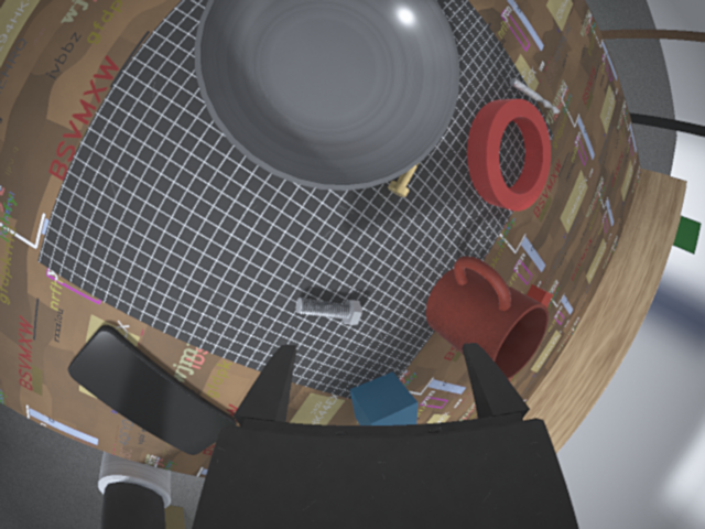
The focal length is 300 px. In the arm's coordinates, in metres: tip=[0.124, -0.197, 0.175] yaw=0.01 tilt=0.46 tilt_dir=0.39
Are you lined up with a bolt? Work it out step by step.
Bolt: pixel (332, 310)
Where the gripper would land: (320, 275)
Gap right in the picture ~ 0.003 m
Gap up in the picture ~ -0.024 m
Picture right, in the arm's axes = (cos(yaw), sin(yaw)) = (cos(0.01), sin(0.01)) = (1.000, 0.010)
Picture up, in the arm's axes = (-sin(yaw), cos(yaw)) = (-0.010, 1.000)
Move = gap right * picture right + gap up * picture up = 0.003 * (1.000, 0.010) + (-0.024) * (-0.010, 1.000) = (0.003, -0.024) m
Goal = tip + move = (0.124, -0.197) + (0.003, -0.024) = (0.127, -0.221) m
Length of the move = sqrt(0.003**2 + (-0.024)**2) = 0.024 m
Lined up (within 0.02 m)? 0.024 >= 0.02, so no
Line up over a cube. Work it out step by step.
Cube: pixel (383, 402)
Where the gripper would land: (320, 275)
Gap right in the picture ~ 0.043 m
Gap up in the picture ~ -0.127 m
Picture right, in the arm's axes = (cos(yaw), sin(yaw)) = (cos(0.01), sin(0.01)) = (1.000, 0.010)
Picture up, in the arm's axes = (-sin(yaw), cos(yaw)) = (-0.010, 1.000)
Move = gap right * picture right + gap up * picture up = 0.043 * (1.000, 0.010) + (-0.127) * (-0.010, 1.000) = (0.044, -0.127) m
Goal = tip + move = (0.124, -0.197) + (0.044, -0.127) = (0.168, -0.324) m
Length of the move = sqrt(0.044**2 + (-0.127)**2) = 0.134 m
Lined up to begin with (within 0.02 m)? 0.134 >= 0.02, so no
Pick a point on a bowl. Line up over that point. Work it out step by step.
Bowl: pixel (328, 85)
Where the gripper would land: (320, 275)
Gap right in the picture ~ 0.009 m
Gap up in the picture ~ 0.137 m
Picture right, in the arm's axes = (cos(yaw), sin(yaw)) = (cos(0.01), sin(0.01)) = (1.000, 0.010)
Picture up, in the arm's axes = (-sin(yaw), cos(yaw)) = (-0.010, 1.000)
Move = gap right * picture right + gap up * picture up = 0.009 * (1.000, 0.010) + 0.137 * (-0.010, 1.000) = (0.008, 0.137) m
Goal = tip + move = (0.124, -0.197) + (0.008, 0.137) = (0.132, -0.060) m
Length of the move = sqrt(0.008**2 + 0.137**2) = 0.137 m
Lined up to begin with (within 0.02 m)? 0.137 >= 0.02, so no
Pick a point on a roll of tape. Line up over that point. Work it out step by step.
Roll of tape: pixel (487, 153)
Where the gripper would land: (320, 275)
Gap right in the picture ~ 0.139 m
Gap up in the picture ~ 0.094 m
Picture right, in the arm's axes = (cos(yaw), sin(yaw)) = (cos(0.01), sin(0.01)) = (1.000, 0.010)
Picture up, in the arm's axes = (-sin(yaw), cos(yaw)) = (-0.010, 1.000)
Move = gap right * picture right + gap up * picture up = 0.139 * (1.000, 0.010) + 0.094 * (-0.010, 1.000) = (0.138, 0.095) m
Goal = tip + move = (0.124, -0.197) + (0.138, 0.095) = (0.262, -0.102) m
Length of the move = sqrt(0.138**2 + 0.095**2) = 0.168 m
Lined up to begin with (within 0.02 m)? 0.168 >= 0.02, so no
